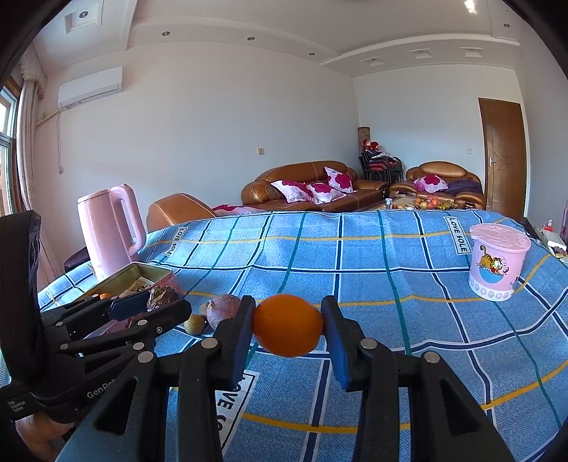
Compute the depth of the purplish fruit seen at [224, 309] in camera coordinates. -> 21.6cm
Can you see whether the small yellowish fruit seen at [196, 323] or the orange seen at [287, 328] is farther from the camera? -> the small yellowish fruit
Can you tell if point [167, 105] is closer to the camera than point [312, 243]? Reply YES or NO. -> NO
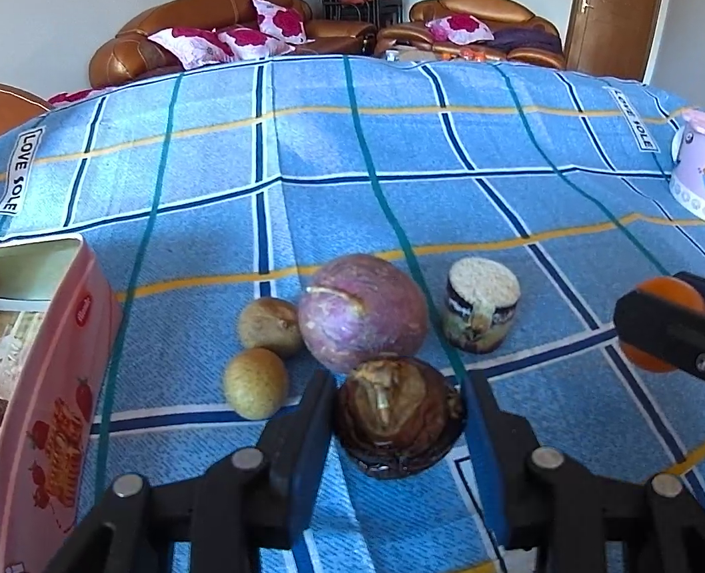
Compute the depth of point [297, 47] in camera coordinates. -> 241.0cm
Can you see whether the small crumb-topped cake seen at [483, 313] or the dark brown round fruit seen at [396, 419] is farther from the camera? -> the small crumb-topped cake
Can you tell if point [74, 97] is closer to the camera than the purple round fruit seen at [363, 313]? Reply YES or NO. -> NO
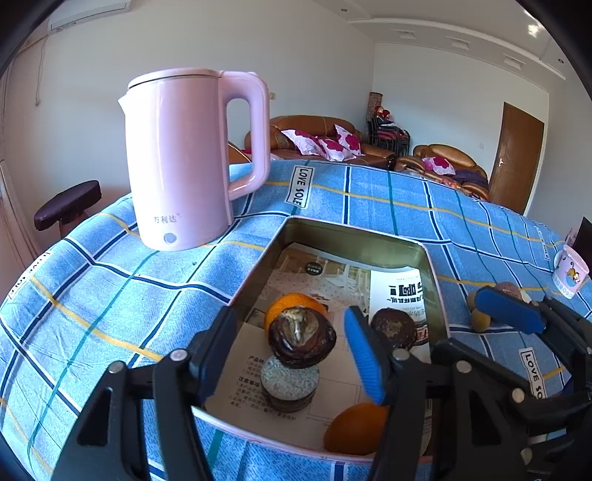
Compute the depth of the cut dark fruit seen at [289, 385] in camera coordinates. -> 10.9cm
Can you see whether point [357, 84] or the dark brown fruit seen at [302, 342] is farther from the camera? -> point [357, 84]
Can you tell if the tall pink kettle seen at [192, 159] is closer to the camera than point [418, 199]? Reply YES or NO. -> YES
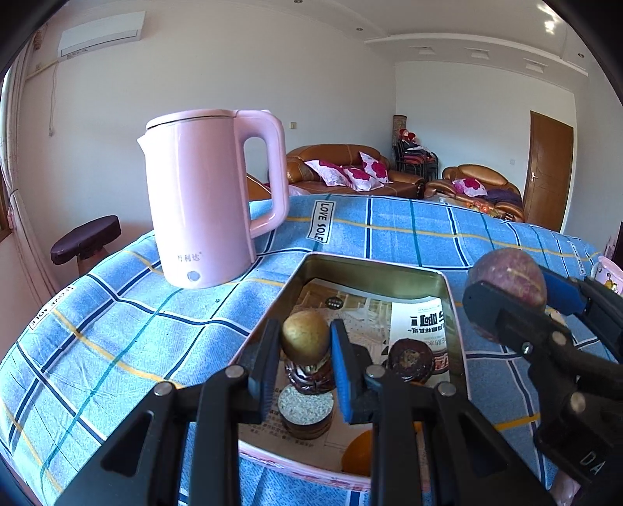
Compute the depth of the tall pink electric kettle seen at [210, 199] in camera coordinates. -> 25.1cm
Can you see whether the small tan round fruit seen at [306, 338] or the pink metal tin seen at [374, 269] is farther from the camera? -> the pink metal tin
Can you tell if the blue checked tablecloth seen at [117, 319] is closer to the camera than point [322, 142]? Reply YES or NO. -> YES
